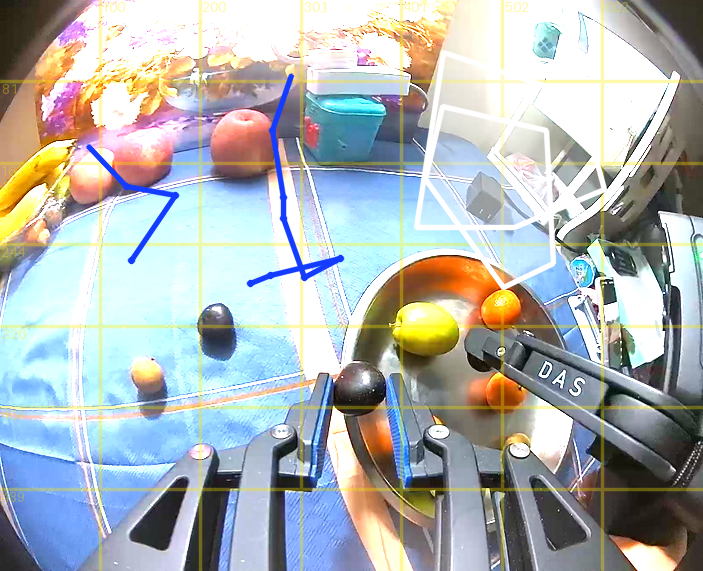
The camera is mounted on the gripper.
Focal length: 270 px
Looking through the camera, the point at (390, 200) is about 28.7 centimeters away.
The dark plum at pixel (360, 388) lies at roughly 11.5 centimeters from the camera.
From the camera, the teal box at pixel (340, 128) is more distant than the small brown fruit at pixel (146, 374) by 11.9 centimeters.
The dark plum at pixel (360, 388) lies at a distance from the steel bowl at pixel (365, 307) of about 7.4 centimeters.
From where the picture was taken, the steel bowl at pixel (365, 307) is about 18.0 centimeters away.
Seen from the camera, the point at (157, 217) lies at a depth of 20.5 centimeters.
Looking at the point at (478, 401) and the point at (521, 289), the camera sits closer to the point at (478, 401).
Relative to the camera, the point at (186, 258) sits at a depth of 19.5 centimeters.
